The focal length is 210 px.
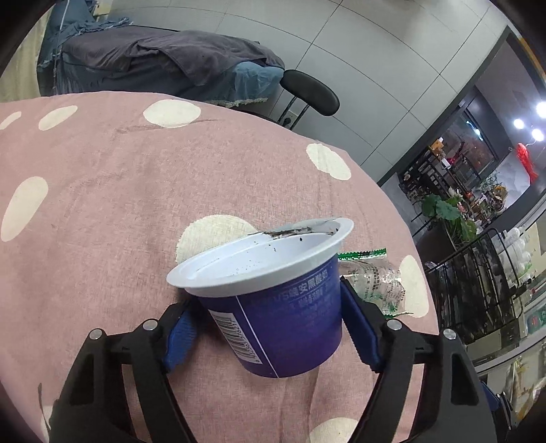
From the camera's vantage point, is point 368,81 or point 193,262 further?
point 368,81

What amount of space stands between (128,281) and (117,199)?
0.06 m

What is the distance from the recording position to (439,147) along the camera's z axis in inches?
109.81

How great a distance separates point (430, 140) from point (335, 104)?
3.60m

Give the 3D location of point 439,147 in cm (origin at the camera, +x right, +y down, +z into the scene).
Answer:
(305.6, -151.8, 279.6)

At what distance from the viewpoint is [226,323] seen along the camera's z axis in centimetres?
8.0

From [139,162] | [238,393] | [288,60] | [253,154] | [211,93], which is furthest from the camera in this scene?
[288,60]

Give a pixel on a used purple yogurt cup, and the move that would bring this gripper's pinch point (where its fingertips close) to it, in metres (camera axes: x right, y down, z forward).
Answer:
(280, 307), offset (0.002, -0.006, -0.057)

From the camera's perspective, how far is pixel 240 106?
71.2 centimetres

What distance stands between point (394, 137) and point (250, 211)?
1.08 meters

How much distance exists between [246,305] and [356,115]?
1.12 m

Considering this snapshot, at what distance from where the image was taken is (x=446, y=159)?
274.5 cm

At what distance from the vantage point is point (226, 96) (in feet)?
1.83

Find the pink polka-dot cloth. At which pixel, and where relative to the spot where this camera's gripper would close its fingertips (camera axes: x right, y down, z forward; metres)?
(102, 204), offset (-0.123, -0.052, -0.020)

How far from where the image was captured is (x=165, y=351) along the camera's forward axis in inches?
2.46

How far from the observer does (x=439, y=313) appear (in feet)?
2.73

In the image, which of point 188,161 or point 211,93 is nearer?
point 188,161

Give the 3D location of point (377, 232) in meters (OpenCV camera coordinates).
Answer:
(0.109, 0.004, 0.206)

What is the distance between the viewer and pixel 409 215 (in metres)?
2.71
